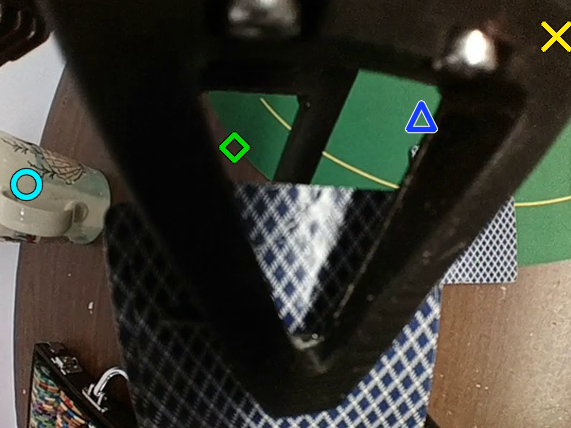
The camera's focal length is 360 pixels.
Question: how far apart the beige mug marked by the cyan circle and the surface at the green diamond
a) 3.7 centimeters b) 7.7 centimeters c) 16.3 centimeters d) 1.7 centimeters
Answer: c

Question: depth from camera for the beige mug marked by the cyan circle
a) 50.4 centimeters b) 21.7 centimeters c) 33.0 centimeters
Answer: b

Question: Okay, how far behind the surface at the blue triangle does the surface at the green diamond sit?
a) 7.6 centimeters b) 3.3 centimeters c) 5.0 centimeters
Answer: c

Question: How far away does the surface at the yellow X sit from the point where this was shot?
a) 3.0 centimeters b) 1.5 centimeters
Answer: a

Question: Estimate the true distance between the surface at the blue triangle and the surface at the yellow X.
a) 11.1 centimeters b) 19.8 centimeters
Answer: b

